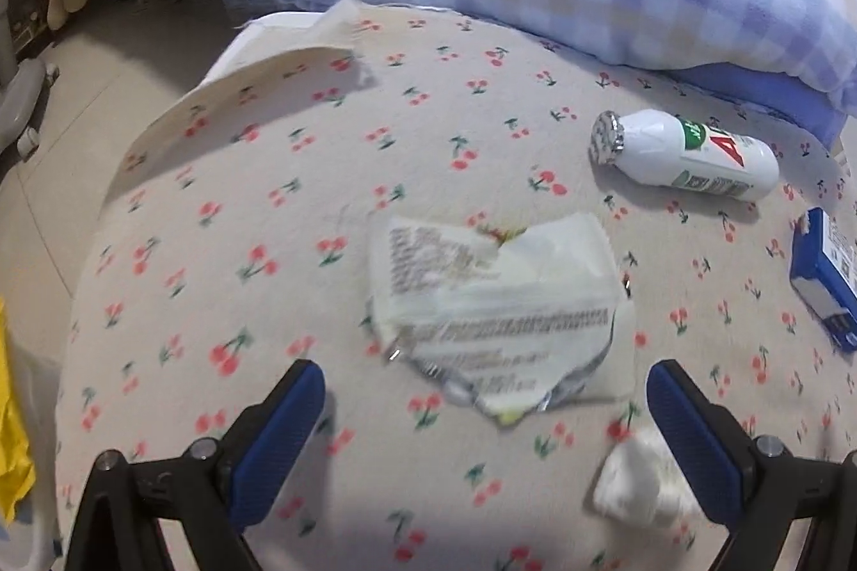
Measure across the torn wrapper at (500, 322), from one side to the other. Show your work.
Real size ≈ 7.2 cm
Opposite edges: (500, 240), (502, 427)
Apparent size = √((502 - 500)² + (427 - 240)²) = 187 px
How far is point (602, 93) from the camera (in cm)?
21.6
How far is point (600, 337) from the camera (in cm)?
14.1
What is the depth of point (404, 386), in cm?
12.9
